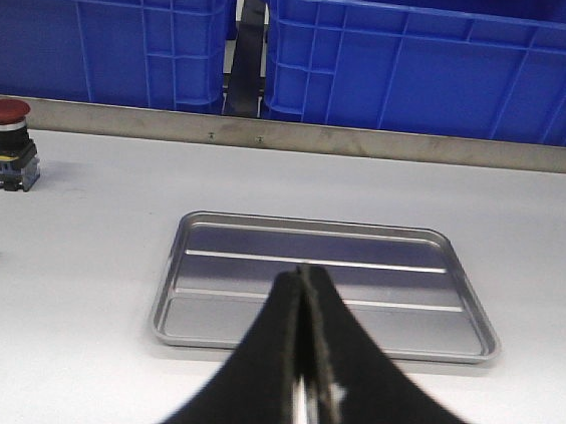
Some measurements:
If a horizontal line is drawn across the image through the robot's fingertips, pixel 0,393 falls below it.
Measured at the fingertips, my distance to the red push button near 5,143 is 409 mm.
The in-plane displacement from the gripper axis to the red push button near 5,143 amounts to 255 mm left and 58 mm down.
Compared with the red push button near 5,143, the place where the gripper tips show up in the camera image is lower.
